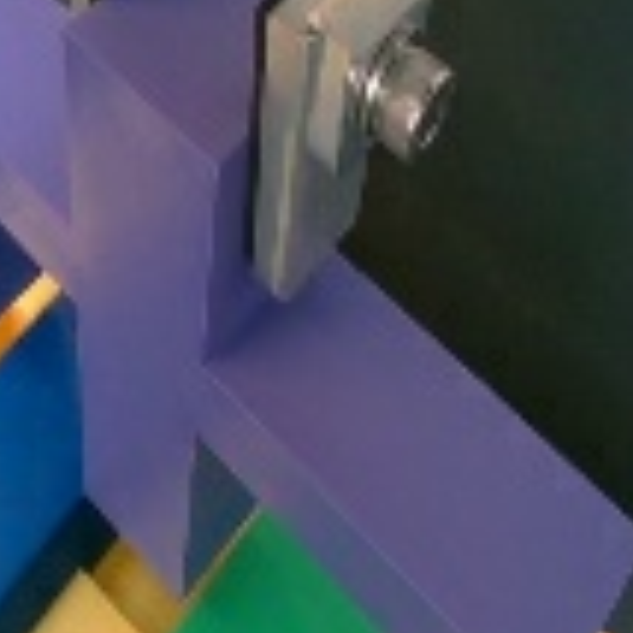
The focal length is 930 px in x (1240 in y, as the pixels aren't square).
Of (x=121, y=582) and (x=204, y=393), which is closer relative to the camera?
(x=204, y=393)

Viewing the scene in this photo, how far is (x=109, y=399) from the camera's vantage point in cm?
17.7

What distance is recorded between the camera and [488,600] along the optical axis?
0.456 feet

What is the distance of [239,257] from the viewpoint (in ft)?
0.463

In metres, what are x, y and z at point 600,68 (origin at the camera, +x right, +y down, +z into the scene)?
(0.079, -0.053, 0.279)

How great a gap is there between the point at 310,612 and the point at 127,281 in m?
0.088

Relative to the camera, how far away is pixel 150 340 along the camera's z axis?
0.511 ft

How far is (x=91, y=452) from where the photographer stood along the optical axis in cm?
19.4

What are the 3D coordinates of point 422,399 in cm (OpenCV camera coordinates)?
(1.6, 1.0, 15.4)

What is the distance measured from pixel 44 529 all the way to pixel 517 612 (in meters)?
0.116

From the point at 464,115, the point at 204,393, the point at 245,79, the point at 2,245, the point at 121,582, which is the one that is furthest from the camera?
the point at 464,115

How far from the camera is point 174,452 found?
0.553ft

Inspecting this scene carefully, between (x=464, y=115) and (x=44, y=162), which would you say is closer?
(x=44, y=162)

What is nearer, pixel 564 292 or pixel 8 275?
pixel 8 275

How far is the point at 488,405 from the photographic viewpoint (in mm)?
155

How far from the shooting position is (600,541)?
14.8 centimetres

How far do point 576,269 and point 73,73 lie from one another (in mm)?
206

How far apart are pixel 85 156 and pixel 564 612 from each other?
8.8cm

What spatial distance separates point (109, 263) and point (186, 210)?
27 mm

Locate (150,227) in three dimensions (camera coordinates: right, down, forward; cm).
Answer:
(-2.6, -1.0, 14.1)

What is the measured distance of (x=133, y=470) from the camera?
18.4cm

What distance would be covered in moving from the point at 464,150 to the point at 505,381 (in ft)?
0.206

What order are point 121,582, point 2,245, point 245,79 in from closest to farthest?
point 245,79 < point 2,245 < point 121,582
